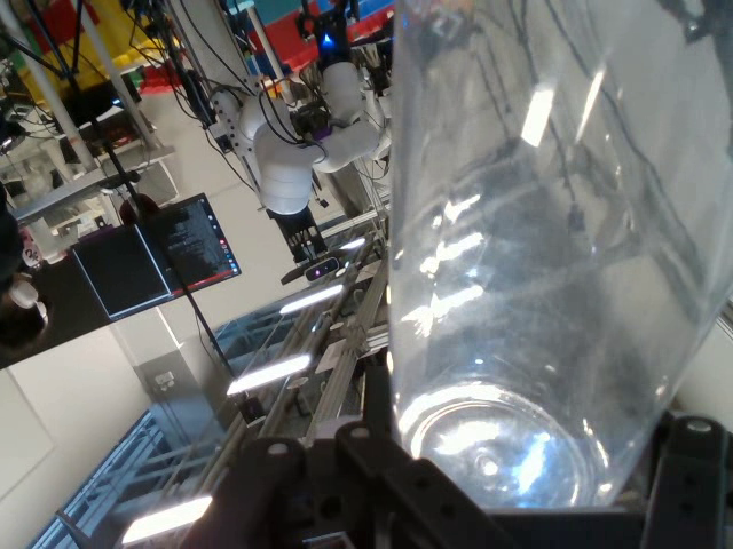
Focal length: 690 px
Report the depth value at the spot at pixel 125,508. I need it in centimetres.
521.0 centimetres or so.
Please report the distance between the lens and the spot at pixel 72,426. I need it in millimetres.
It's roughly 4837 millimetres from the lens.
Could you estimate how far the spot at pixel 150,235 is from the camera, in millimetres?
It's 2479 millimetres away.
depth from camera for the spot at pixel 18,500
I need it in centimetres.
About 402.1 centimetres.
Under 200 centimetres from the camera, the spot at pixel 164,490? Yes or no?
No.
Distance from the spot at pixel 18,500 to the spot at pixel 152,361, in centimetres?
My estimate is 209.6 centimetres.
